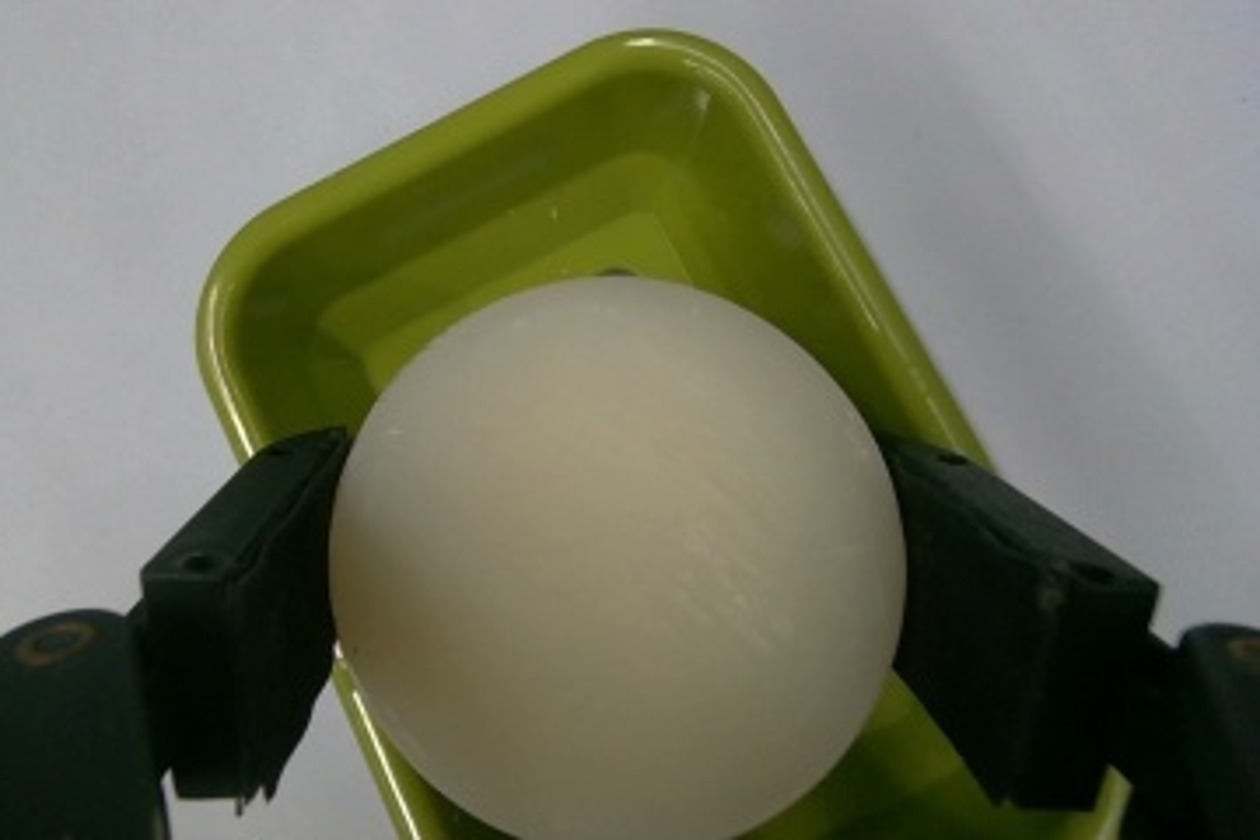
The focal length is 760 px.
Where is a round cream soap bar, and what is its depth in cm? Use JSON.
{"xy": [617, 547], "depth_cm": 7.2}
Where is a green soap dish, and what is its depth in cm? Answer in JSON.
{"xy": [628, 166], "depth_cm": 12.6}
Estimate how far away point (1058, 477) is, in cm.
13.0
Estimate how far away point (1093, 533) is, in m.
0.128
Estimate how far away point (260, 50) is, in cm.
15.6
